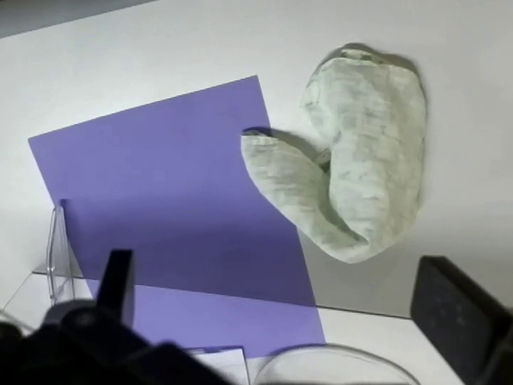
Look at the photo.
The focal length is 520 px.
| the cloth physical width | 0.17 m |
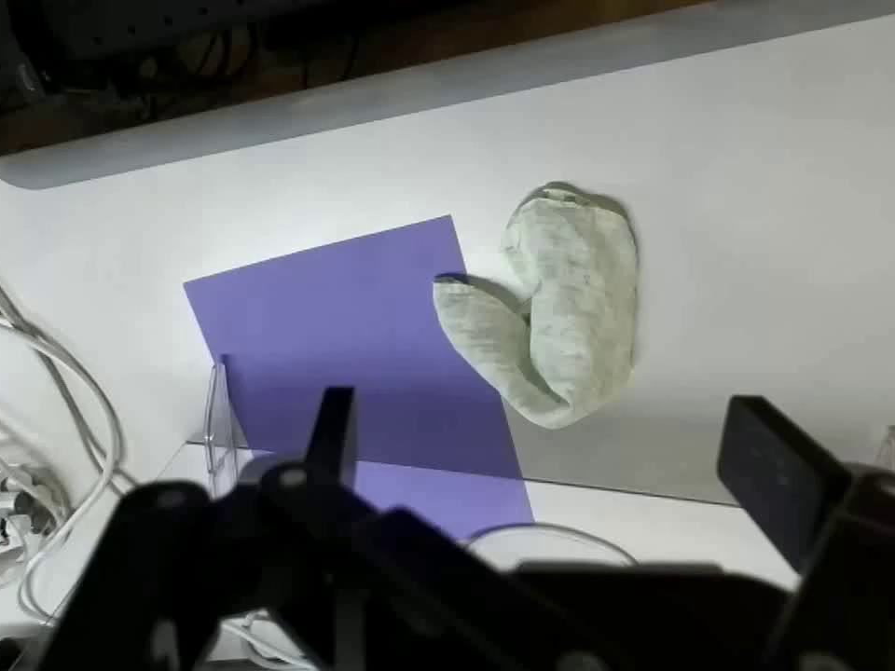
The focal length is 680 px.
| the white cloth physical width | 0.16 m |
